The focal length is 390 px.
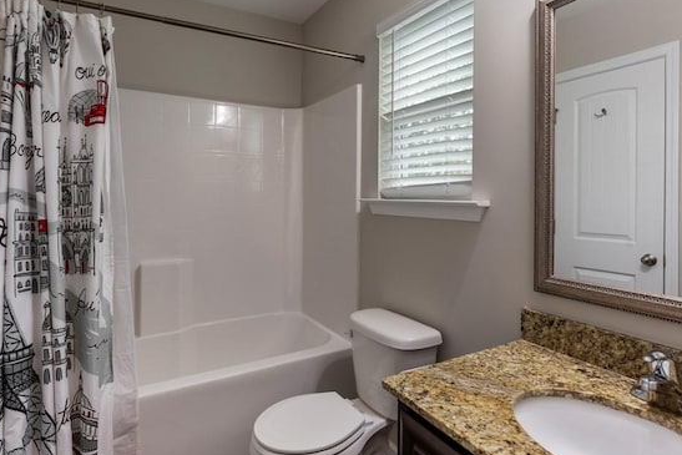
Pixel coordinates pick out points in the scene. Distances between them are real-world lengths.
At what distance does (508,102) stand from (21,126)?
1683 millimetres

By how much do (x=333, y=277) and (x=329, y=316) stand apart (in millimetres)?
252

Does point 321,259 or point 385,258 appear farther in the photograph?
point 321,259

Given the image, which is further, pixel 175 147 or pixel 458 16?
pixel 175 147

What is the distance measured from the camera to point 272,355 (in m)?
2.72

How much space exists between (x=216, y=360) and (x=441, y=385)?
197 centimetres

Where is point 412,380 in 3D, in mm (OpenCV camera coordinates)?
(185, 396, 1021)

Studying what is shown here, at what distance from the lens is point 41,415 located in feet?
4.58

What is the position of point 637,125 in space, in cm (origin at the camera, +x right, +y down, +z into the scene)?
(78, -27, 101)

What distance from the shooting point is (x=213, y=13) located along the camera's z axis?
2.58m

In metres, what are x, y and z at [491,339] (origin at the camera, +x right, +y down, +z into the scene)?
(0.56, 0.41, 1.46)

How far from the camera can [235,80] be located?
2662 millimetres

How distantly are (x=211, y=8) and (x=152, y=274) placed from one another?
5.84 feet

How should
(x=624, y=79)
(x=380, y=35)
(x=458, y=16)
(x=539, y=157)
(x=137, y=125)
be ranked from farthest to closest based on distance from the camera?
(x=137, y=125), (x=380, y=35), (x=458, y=16), (x=539, y=157), (x=624, y=79)

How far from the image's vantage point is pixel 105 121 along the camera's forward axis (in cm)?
150

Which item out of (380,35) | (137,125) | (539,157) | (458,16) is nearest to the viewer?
(539,157)

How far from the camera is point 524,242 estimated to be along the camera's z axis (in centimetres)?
132

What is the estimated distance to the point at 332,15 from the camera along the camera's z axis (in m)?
2.45

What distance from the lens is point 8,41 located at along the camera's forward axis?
135 cm

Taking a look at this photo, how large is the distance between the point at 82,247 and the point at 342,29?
5.96 ft

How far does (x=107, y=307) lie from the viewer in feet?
4.97

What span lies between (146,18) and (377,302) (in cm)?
169

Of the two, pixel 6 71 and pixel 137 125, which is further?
pixel 137 125
